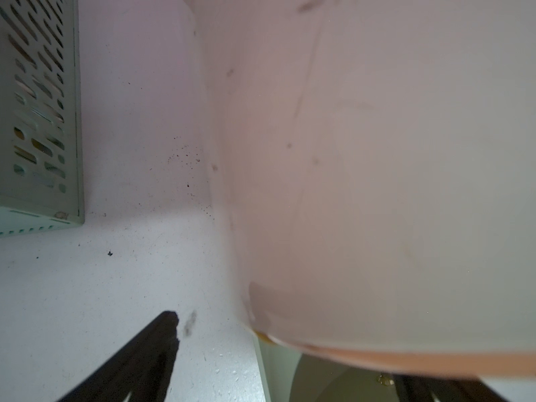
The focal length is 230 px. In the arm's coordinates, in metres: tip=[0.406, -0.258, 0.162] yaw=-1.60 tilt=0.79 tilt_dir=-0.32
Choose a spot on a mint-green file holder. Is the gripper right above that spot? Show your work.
Mint-green file holder: at (34, 122)
Going straight down, the gripper lands at: (240, 290)
Gap right in the picture ≈ -0.162 m
Gap up in the picture ≈ 0.117 m
Picture right, in the arm's axes = (cos(yaw), sin(yaw)) = (cos(-1.60), sin(-1.60)) = (-0.029, -1.000)
Picture up, in the arm's axes = (-sin(yaw), cos(yaw)) = (1.000, -0.029)
Move = gap right × picture right + gap up × picture up = -0.162 × (-0.029, -1.000) + 0.117 × (1.000, -0.029) = (0.122, 0.159) m
Target = tip + move = (0.406, -0.258) + (0.122, 0.159) = (0.528, -0.099) m
Distance to move = √(0.122² + 0.159²) = 0.200 m
Lined up (within 0.02 m)? 0.200 ≥ 0.02, so no
